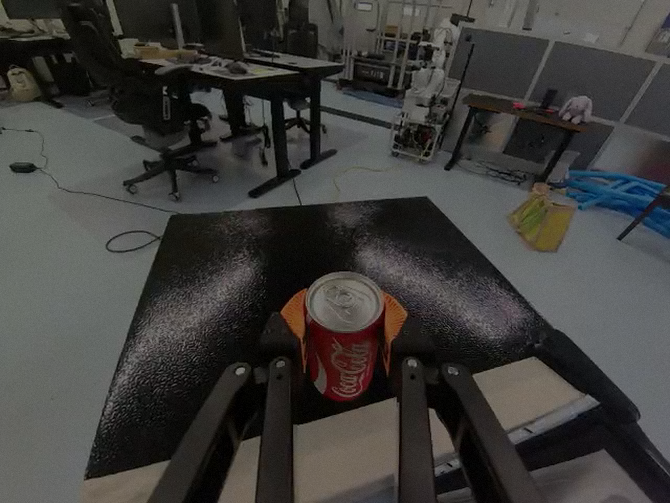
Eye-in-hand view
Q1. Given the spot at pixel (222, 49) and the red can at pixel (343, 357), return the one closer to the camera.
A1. red can at pixel (343, 357)

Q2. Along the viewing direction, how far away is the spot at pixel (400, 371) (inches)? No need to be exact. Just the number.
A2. 5

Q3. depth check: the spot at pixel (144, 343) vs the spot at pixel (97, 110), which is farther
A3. spot at pixel (97, 110)

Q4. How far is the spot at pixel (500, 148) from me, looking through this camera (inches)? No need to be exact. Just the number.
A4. 111

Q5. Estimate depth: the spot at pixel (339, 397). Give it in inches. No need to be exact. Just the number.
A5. 8

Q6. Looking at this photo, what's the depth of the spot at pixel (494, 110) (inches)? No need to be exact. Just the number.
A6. 87

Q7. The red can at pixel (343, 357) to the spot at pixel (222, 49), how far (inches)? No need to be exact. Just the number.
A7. 91

